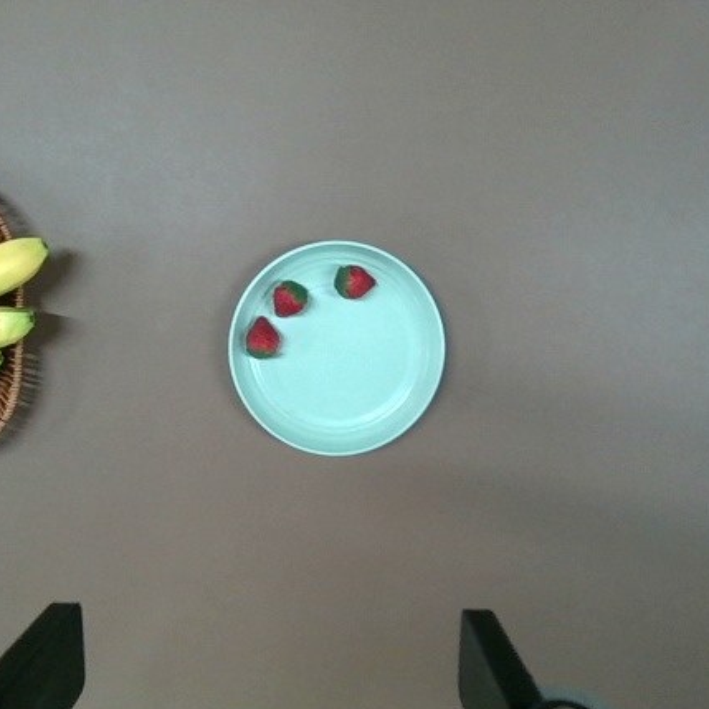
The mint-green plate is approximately 0.198 m in width.
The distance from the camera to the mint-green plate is 0.617 m.
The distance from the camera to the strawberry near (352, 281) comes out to 0.571 m.
